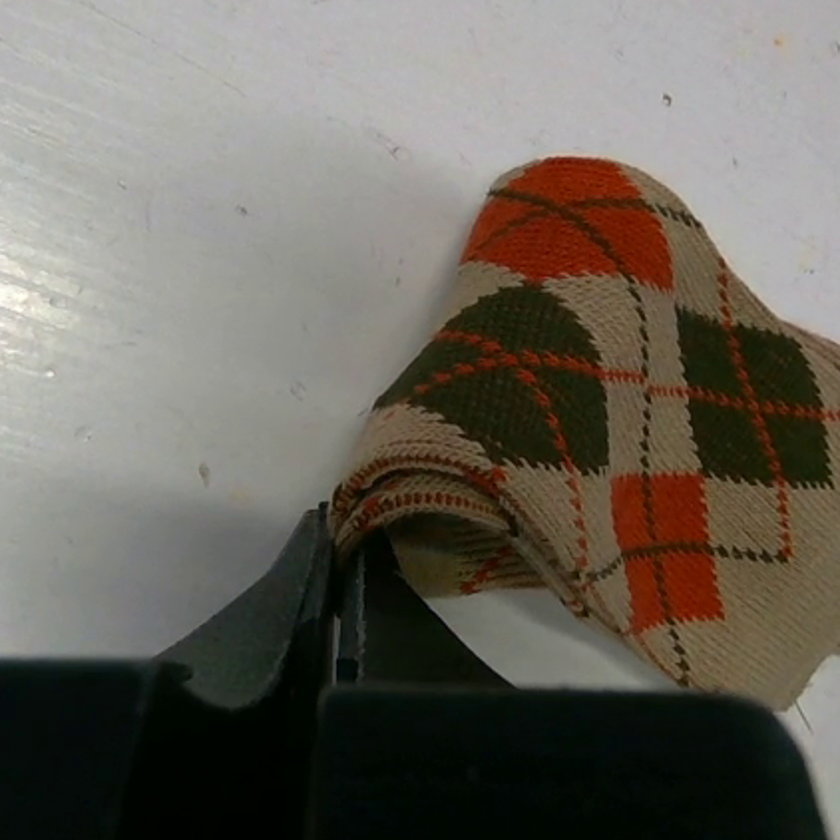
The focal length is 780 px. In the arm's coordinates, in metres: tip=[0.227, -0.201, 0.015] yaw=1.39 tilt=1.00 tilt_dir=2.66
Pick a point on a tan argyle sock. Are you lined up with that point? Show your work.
Tan argyle sock: pixel (614, 434)
Spot straight below the gripper: (335, 529)
Gap right in the image ~ 0.036 m
Gap up in the image ~ 0.018 m
Image right, in the arm's axes = (cos(yaw), sin(yaw)) = (cos(1.39), sin(1.39)) = (0.180, 0.984)
Image up, in the arm's axes = (-sin(yaw), cos(yaw)) = (-0.984, 0.180)
Move = gap right * image right + gap up * image up = 0.036 * (0.180, 0.984) + 0.018 * (-0.984, 0.180) = (-0.011, 0.039) m
Target = tip + move = (0.227, -0.201) + (-0.011, 0.039) = (0.216, -0.162) m
Distance to move = sqrt((-0.011)**2 + 0.039**2) = 0.041 m
Lined up (within 0.02 m)? 0.041 >= 0.02, so no
